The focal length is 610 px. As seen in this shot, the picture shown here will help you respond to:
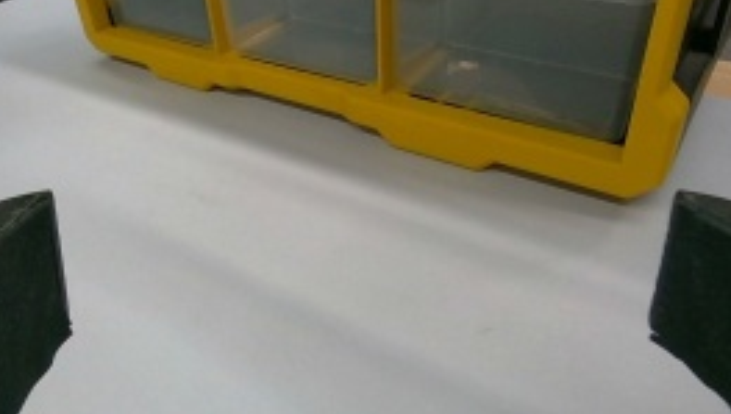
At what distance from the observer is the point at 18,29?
514mm

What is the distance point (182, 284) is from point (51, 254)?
16.5cm

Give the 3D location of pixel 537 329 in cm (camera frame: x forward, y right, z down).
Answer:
(22.0, 5.9, 4.2)

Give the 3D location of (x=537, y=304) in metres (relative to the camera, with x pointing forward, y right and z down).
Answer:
(0.230, 0.062, 0.035)

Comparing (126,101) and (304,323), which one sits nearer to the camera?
(304,323)

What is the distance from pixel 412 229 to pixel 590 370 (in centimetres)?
9.1

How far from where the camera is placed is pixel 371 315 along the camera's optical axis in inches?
8.94

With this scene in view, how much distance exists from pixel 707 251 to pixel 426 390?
0.421 ft

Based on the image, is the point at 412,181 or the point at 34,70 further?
the point at 34,70

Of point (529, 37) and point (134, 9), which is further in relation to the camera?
point (134, 9)

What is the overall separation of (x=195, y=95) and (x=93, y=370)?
0.709ft

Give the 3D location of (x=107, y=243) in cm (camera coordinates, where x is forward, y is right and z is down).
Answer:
(26.8, -11.8, 1.7)

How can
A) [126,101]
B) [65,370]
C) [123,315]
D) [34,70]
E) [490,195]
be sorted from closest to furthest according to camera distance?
[65,370]
[123,315]
[490,195]
[126,101]
[34,70]

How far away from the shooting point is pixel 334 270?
248 mm

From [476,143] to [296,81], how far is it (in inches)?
4.50

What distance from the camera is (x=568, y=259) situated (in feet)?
0.812

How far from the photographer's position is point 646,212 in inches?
10.56

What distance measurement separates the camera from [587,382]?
0.202 metres

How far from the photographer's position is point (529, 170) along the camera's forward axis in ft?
0.920

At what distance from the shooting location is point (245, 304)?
9.23 inches

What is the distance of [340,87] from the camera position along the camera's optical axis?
327mm

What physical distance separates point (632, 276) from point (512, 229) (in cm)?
4.8

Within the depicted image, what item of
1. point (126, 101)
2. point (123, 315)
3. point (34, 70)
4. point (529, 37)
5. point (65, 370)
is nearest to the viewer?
point (65, 370)
